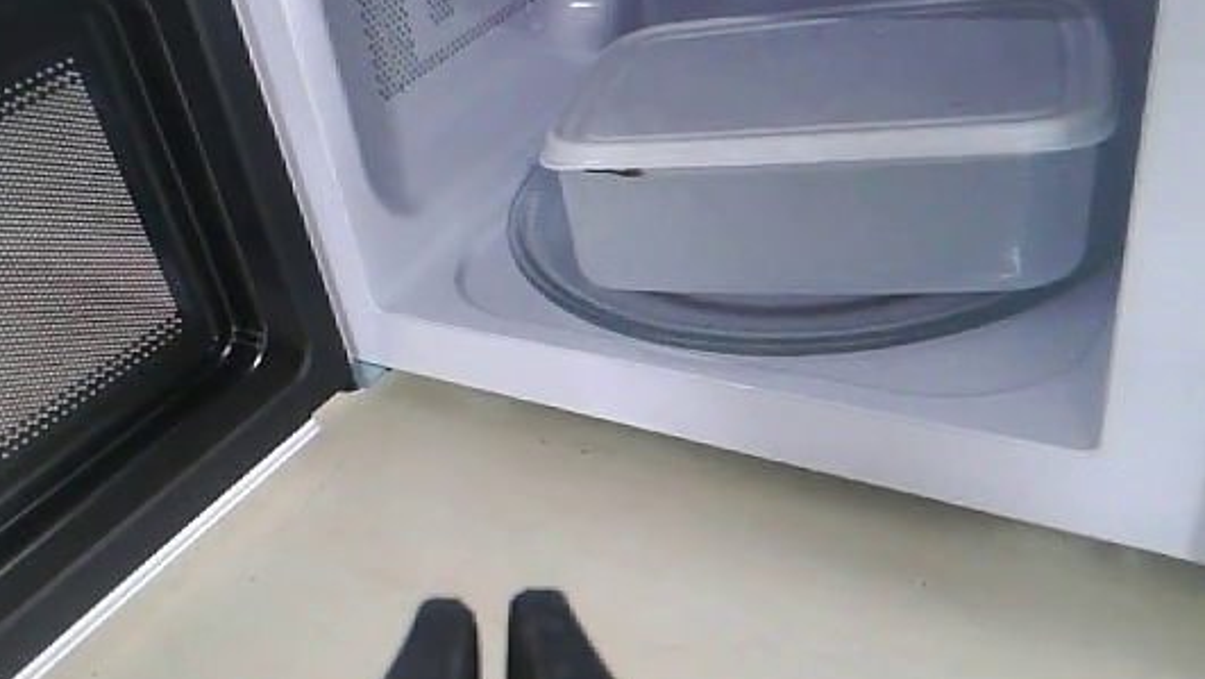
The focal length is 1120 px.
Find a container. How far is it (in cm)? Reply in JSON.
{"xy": [831, 137], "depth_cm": 35.5}
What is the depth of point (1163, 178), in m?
0.272
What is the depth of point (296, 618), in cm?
41.1
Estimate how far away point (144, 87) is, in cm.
39.7
